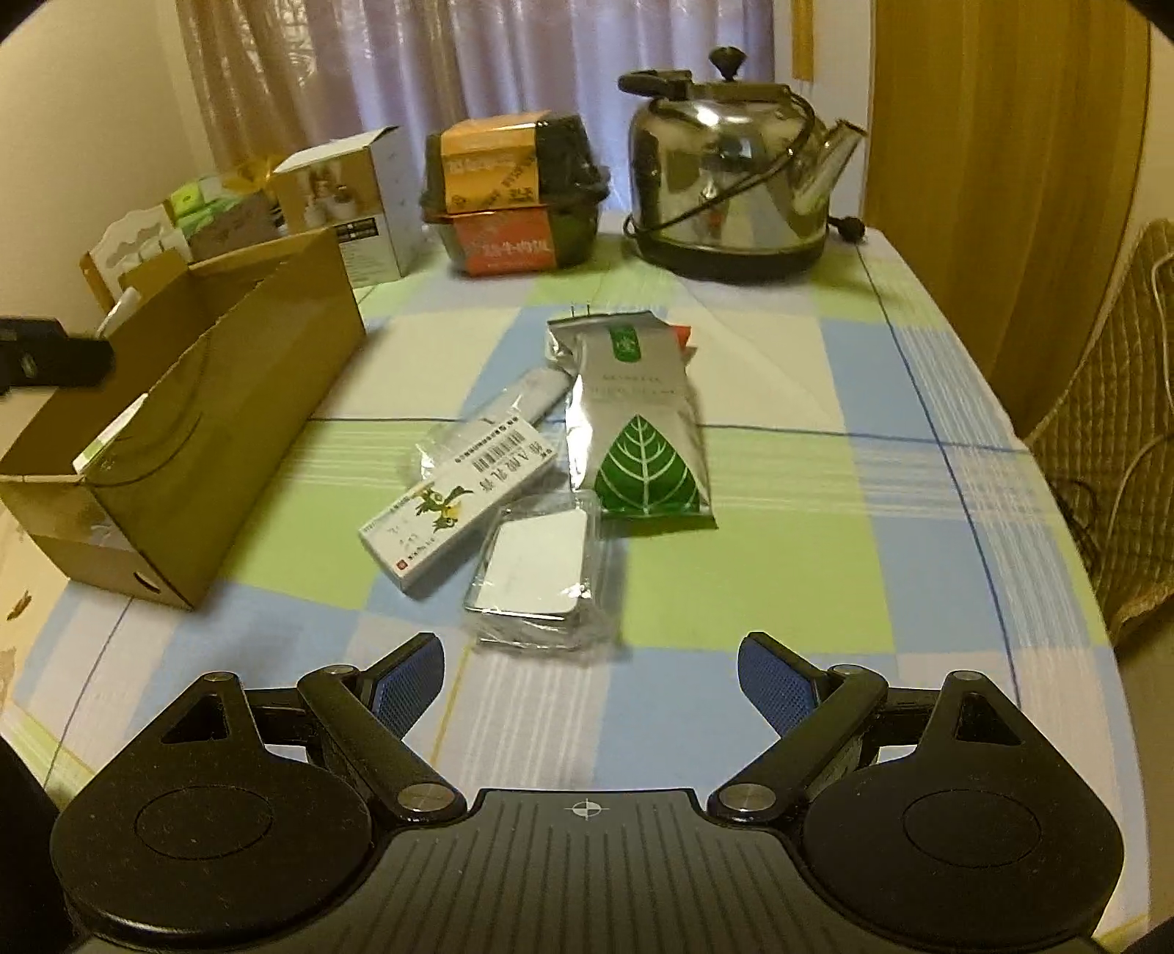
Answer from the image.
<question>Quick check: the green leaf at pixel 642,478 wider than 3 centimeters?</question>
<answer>Yes.</answer>
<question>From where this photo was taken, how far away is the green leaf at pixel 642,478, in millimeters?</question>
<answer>312 millimeters.</answer>
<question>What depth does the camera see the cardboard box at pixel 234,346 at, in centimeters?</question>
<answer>32.1 centimeters.</answer>
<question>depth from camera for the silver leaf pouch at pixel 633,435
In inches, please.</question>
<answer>12.6 inches.</answer>
